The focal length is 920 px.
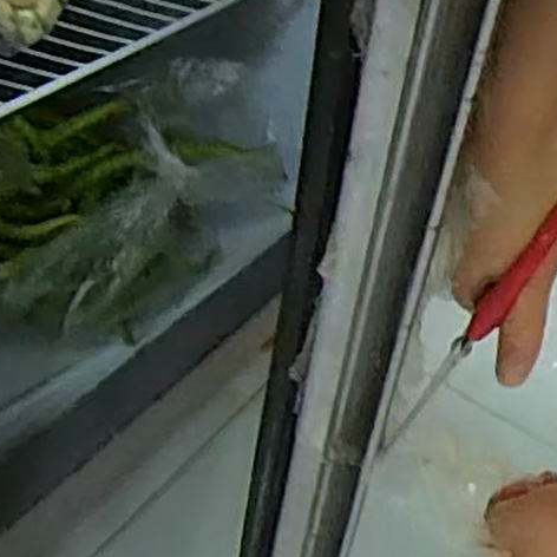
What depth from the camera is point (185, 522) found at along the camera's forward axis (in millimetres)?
937

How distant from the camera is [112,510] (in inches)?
36.47

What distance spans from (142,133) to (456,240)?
1.800ft

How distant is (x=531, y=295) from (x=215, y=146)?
1.875ft

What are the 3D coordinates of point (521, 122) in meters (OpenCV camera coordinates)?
(0.088, -0.057, 0.329)

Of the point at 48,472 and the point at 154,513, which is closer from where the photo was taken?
the point at 48,472

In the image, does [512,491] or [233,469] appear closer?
[512,491]

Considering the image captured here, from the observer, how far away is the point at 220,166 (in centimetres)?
87.8

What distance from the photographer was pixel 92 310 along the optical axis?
76.3cm

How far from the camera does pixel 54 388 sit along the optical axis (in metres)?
0.847

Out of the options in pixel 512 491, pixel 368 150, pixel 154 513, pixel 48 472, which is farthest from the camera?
pixel 154 513

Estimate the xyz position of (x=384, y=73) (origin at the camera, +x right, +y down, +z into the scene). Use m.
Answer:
(0.033, -0.064, 0.286)

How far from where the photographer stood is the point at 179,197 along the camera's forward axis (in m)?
0.784

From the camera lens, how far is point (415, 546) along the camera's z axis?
2.965 ft

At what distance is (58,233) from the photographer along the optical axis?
2.579 ft

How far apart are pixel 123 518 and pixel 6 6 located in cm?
51.0

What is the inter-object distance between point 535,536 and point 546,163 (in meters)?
0.164

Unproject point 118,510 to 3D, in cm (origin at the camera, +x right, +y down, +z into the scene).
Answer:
(-15.9, 23.1, 93.0)

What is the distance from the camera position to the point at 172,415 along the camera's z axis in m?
0.934

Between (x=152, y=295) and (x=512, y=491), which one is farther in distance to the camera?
(x=152, y=295)

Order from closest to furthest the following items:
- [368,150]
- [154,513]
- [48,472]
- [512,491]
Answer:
[368,150] < [512,491] < [48,472] < [154,513]

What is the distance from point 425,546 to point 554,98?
667mm

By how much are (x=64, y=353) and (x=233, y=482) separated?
246mm
